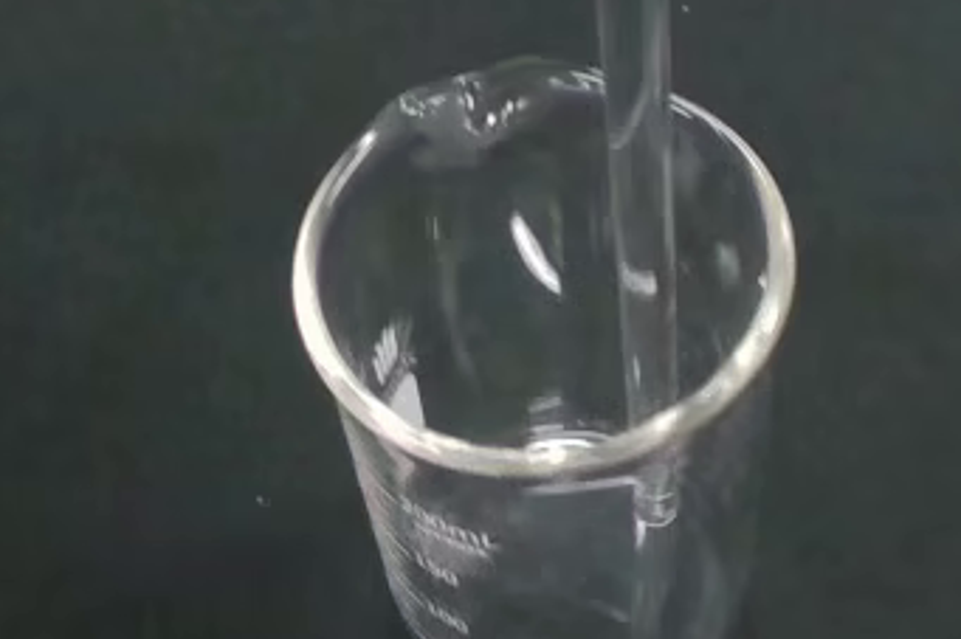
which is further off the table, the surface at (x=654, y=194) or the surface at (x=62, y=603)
surface at (x=654, y=194)
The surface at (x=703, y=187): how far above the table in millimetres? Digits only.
88
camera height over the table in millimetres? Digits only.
282
